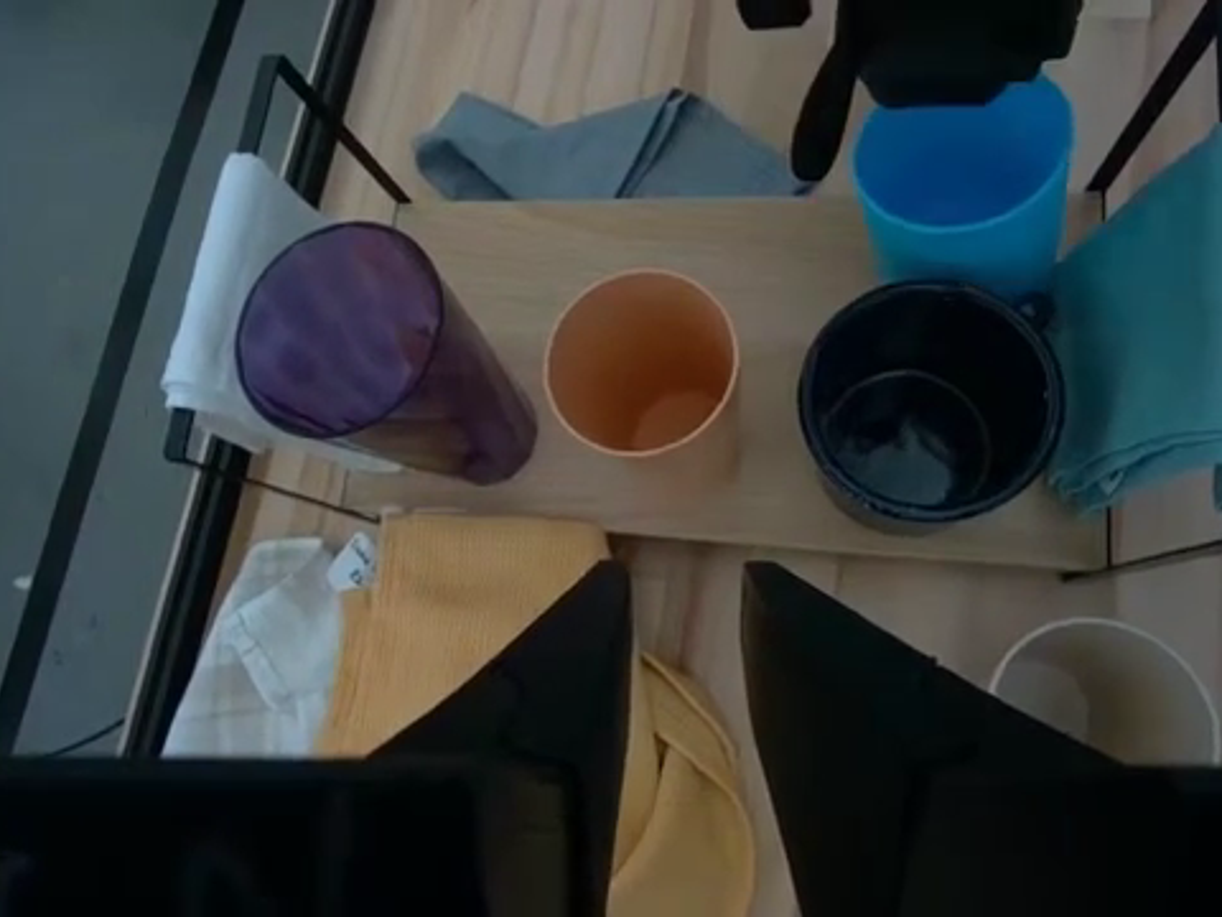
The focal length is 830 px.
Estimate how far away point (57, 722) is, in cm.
146.4
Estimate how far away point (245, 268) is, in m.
0.36
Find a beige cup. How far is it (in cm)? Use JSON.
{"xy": [1090, 673], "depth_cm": 38.2}
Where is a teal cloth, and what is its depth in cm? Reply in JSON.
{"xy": [655, 149], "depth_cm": 52.4}
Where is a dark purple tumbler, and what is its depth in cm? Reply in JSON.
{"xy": [372, 373], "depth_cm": 37.8}
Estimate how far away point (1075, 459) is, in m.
0.35
